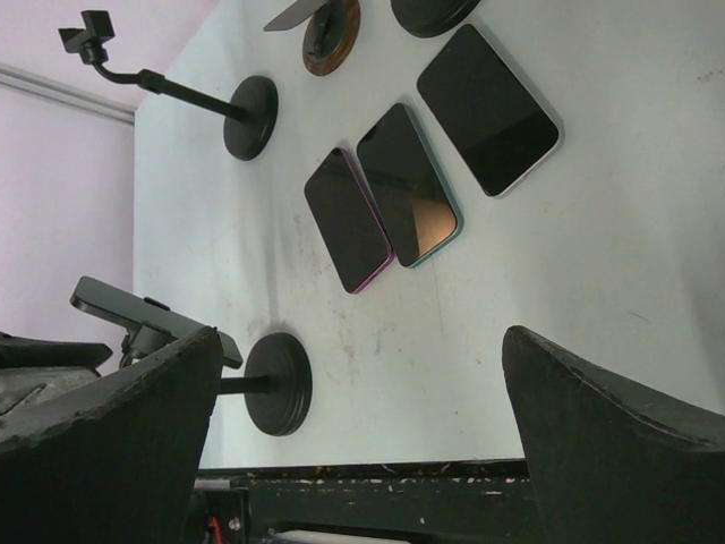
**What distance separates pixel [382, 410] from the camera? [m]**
0.44 m.

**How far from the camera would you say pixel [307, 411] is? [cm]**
51 cm.

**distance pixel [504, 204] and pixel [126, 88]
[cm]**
87 cm.

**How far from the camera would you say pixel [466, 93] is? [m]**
0.40 m.

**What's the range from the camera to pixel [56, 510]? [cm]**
7 cm.

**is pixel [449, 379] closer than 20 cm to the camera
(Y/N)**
N.

